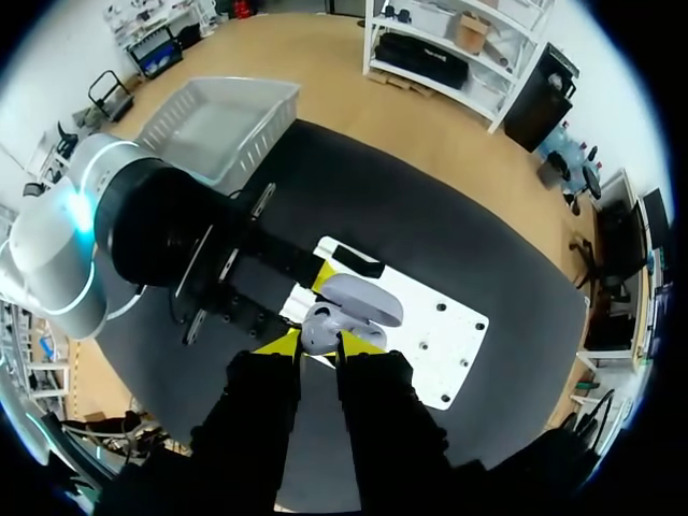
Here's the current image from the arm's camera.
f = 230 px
Q1. I want to know how far the spot at <491, 145> is from the spot at <413, 272>.
Options: 67.1 inches | 42.8 inches | 105.2 inches | 27.3 inches
A1. 67.1 inches

Q2. Say the depth of the spot at <491, 145>.
Options: 50.4 inches | 23.6 inches | 11.0 inches | 107.7 inches
A2. 50.4 inches

Q3. How far from the spot at <210, 274> is the spot at <488, 132>?
Options: 80.3 inches | 47.7 inches
A3. 80.3 inches

Q4. So how far away from us is the spot at <413, 272> in this picture?
Options: 28.9 inches | 18.9 inches | 12.4 inches | 44.0 inches
A4. 12.4 inches

